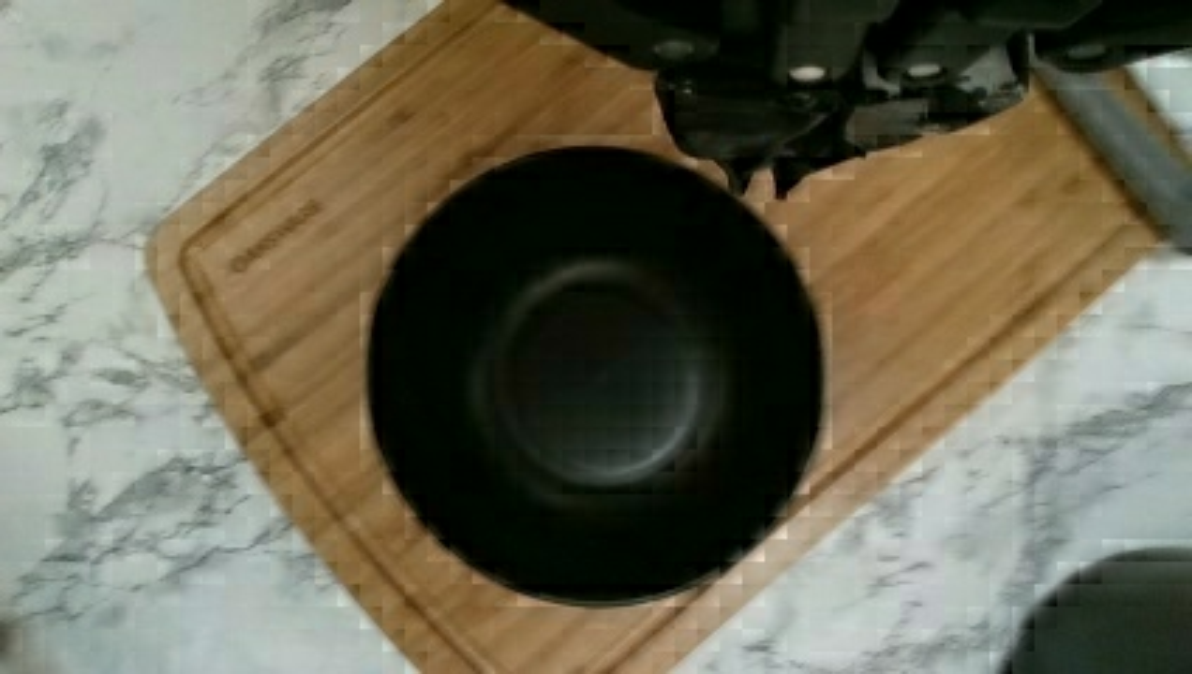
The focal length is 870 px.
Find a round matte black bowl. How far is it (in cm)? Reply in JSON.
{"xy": [597, 372], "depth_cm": 37.6}
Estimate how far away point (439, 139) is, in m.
0.401
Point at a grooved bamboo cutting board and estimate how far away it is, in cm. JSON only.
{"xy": [957, 237], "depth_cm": 38.7}
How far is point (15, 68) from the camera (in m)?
0.437
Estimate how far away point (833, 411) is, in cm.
37.5
